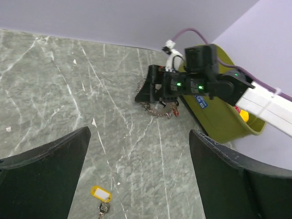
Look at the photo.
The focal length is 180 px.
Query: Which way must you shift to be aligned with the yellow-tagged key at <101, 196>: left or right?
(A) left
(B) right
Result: (A) left
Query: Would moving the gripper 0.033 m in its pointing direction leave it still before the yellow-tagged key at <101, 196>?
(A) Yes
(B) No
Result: (B) No
